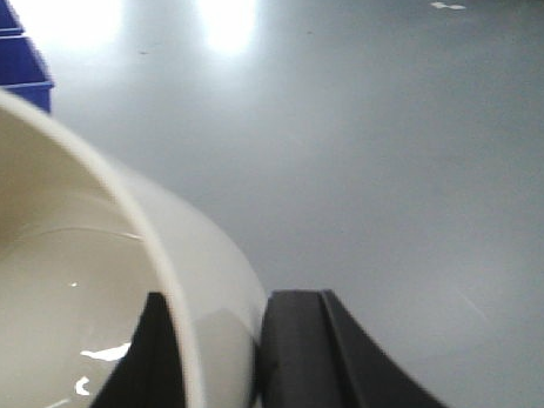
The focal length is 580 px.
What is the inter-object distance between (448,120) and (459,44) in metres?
0.59

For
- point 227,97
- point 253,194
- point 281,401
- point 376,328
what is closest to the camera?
point 281,401

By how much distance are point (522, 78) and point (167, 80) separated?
1320 mm

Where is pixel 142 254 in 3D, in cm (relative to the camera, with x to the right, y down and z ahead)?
(-3.6, 1.4, 16.2)

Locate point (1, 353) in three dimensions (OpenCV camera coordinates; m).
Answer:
(-0.077, 0.043, 0.165)

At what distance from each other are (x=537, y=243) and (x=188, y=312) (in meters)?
1.60

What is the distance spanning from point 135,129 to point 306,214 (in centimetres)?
71.2

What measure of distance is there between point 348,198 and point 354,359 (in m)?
1.60

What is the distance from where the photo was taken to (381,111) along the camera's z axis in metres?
2.02

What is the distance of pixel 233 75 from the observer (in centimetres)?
223.2

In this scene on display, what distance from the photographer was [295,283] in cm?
144.1

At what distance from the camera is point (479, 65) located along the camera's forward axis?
2257 millimetres

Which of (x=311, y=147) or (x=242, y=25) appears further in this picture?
(x=242, y=25)

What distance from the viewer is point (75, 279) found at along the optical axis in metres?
0.17

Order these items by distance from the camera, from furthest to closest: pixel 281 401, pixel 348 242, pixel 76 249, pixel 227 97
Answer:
1. pixel 227 97
2. pixel 348 242
3. pixel 76 249
4. pixel 281 401

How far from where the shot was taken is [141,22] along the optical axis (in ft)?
8.58

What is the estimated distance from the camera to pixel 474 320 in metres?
1.36

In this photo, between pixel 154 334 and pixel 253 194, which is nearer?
pixel 154 334

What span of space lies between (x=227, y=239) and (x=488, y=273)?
1421mm

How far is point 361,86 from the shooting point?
215.4cm

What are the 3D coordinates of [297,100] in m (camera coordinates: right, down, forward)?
(0.093, -0.374, 2.082)

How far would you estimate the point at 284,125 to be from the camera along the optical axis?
1.96m

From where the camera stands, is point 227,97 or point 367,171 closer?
point 367,171
